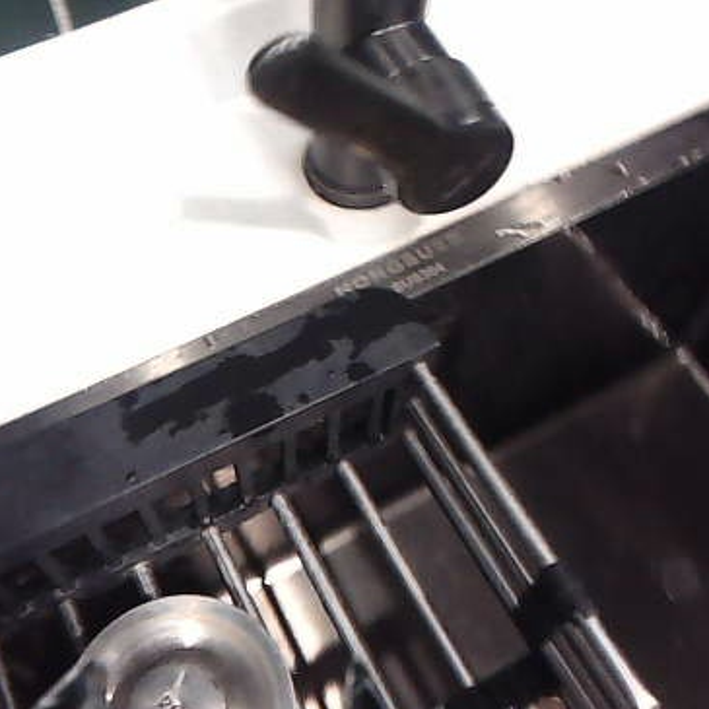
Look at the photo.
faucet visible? Yes.
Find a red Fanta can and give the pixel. No red Fanta can visible.
